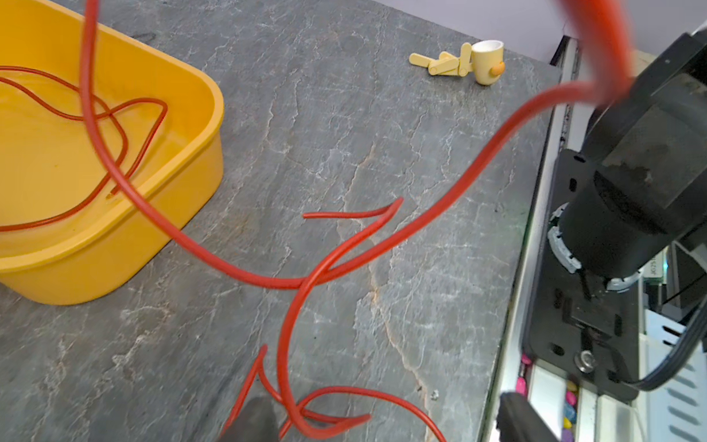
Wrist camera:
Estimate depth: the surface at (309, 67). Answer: approximately 396 mm
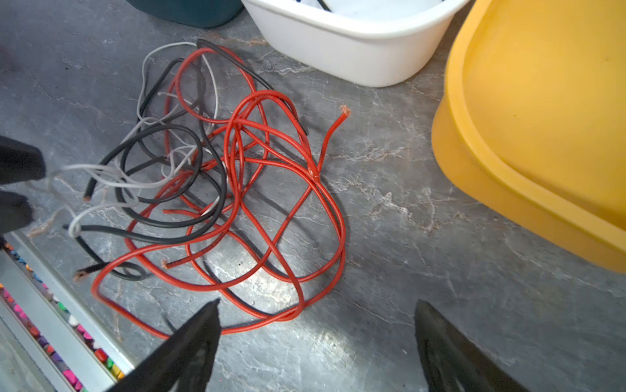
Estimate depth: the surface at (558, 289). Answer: approximately 127 mm
